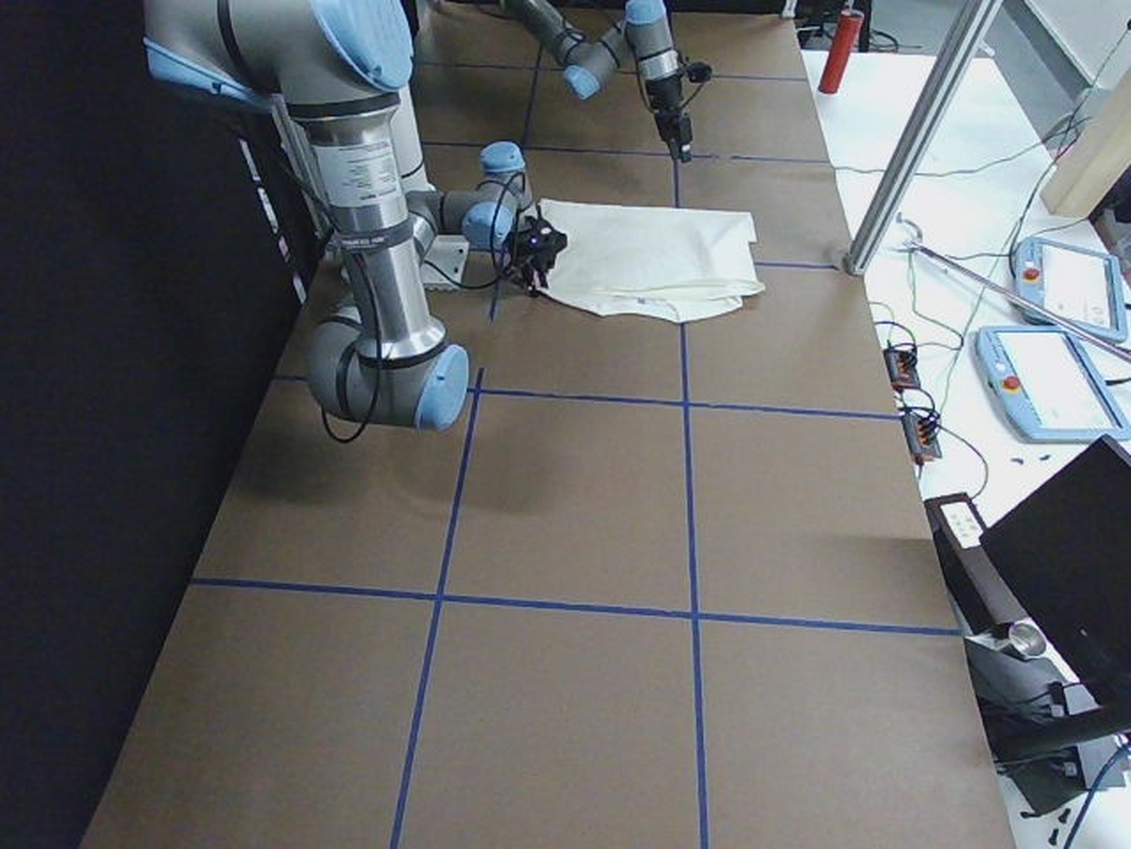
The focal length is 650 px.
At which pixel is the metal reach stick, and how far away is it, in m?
(1004, 289), 1.532 m
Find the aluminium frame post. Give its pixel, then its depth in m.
(971, 30), 1.017 m
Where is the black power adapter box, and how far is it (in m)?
(983, 598), 1.065 m
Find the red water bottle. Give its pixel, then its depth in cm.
(842, 48), 194.6 cm
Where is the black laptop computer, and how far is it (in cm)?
(1062, 554), 87.4 cm
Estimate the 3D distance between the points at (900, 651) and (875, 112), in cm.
168.9
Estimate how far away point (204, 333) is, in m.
1.10
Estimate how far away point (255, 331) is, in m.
1.28
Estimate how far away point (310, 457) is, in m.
1.17
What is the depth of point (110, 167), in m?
0.84
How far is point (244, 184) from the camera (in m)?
1.19
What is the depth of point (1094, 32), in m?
3.34
